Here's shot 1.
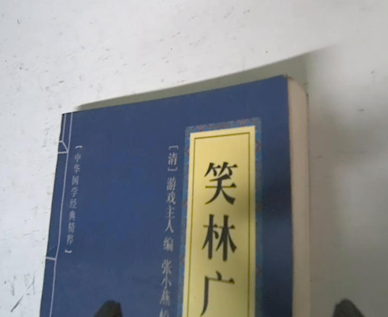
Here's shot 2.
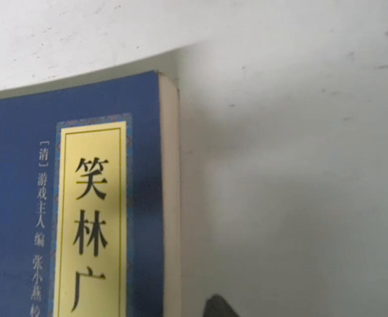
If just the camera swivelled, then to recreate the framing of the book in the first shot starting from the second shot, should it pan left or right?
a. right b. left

b

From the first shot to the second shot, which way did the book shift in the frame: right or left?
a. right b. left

b

